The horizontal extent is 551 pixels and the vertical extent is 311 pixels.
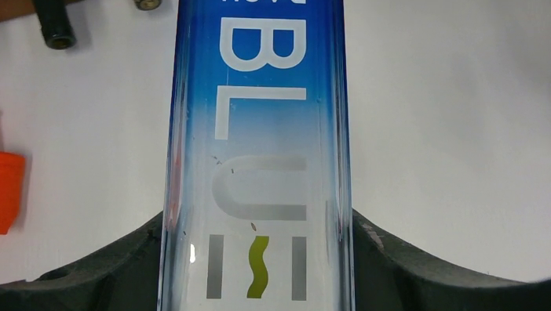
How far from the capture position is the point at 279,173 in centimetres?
10.6

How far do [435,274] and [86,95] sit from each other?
1.234 ft

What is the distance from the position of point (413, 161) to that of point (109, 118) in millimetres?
328

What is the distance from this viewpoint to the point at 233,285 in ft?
0.319

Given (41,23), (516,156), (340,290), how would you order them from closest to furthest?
1. (340,290)
2. (41,23)
3. (516,156)

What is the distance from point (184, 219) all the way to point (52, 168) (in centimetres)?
30.7

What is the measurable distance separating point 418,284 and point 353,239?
3.7 cm

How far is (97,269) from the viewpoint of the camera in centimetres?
7.4

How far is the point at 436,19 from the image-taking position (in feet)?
1.351

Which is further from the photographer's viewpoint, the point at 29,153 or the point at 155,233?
the point at 29,153

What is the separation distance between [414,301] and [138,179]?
322 mm

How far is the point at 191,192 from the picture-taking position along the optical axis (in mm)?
103

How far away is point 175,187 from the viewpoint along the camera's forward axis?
0.339 feet

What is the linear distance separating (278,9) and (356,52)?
296 mm

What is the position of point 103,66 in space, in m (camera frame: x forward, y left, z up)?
(0.360, 0.185, 0.096)

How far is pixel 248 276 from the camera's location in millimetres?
98

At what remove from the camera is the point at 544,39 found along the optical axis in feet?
1.380

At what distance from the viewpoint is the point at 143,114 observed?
1.165 feet

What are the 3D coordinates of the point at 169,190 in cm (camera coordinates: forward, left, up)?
(10.4, 3.3, -1.1)

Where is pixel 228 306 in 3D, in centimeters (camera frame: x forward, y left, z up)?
(9.5, 1.4, -4.3)

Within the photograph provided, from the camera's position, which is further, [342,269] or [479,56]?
[479,56]

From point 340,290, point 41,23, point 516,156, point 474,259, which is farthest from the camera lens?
point 516,156

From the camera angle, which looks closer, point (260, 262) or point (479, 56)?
point (260, 262)
